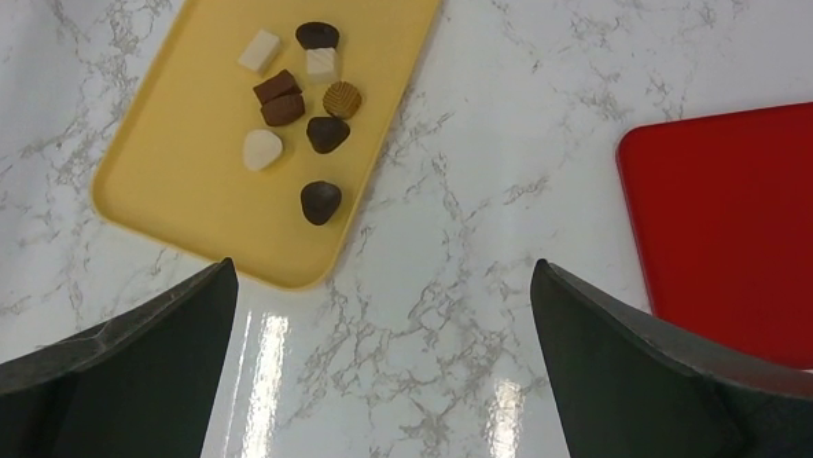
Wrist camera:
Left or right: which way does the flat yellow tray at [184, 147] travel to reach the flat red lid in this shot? right
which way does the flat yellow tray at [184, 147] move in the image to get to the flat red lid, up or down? down
